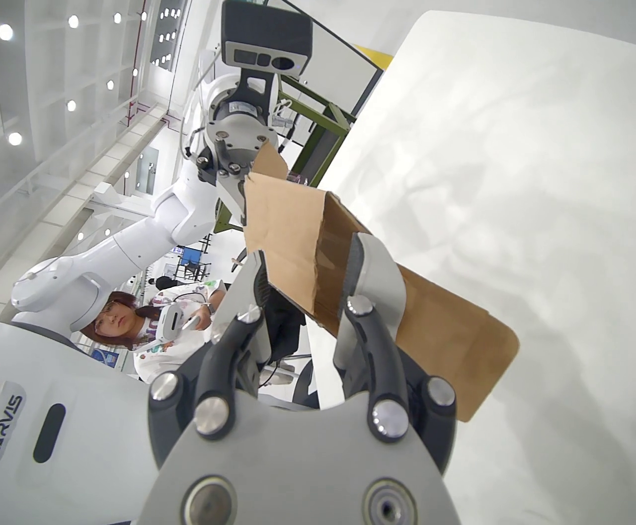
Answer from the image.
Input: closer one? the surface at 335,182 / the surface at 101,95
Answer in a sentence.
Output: Out of the surface at 335,182 and the surface at 101,95, closest to the camera is the surface at 335,182.
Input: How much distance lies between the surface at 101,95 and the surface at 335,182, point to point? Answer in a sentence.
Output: The surface at 335,182 lies at a distance from the surface at 101,95 of about 615.9cm.
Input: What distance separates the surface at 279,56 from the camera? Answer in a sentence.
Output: The distance from the camera to the surface at 279,56 is 17.4cm.
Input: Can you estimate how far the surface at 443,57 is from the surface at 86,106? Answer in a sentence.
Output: The surface at 443,57 lies at a distance from the surface at 86,106 of about 610.5cm.
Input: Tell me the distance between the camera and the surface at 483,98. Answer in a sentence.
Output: The surface at 483,98 lies at roughly 27.5cm from the camera.
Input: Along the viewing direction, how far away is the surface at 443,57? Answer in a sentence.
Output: Measured from the camera, the surface at 443,57 is 32.8cm away.
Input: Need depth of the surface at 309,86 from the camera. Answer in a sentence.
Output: Seen from the camera, the surface at 309,86 lies at a depth of 133.7cm.
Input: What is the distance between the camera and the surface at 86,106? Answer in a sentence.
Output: From where the picture was taken, the surface at 86,106 is about 395.4cm away.
